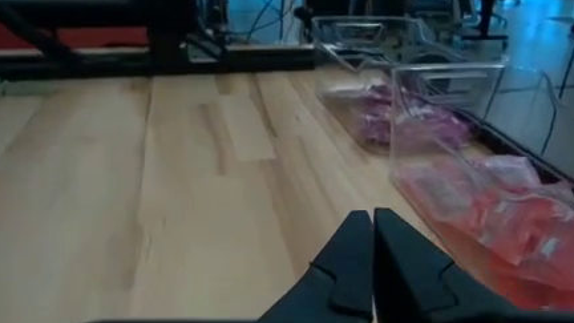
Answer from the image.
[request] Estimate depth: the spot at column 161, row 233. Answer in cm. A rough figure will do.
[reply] It's 35 centimeters away.
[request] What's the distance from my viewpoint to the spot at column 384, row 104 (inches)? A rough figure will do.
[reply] The camera is 23 inches from the spot at column 384, row 104.
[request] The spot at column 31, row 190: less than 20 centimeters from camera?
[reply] No
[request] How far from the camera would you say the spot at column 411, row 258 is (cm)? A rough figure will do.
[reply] Its depth is about 8 centimeters.
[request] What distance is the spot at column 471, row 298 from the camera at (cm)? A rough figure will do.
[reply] I'd say 6 centimeters.
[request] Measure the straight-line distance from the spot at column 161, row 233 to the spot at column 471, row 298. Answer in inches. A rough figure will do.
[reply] Best guess: 12 inches.
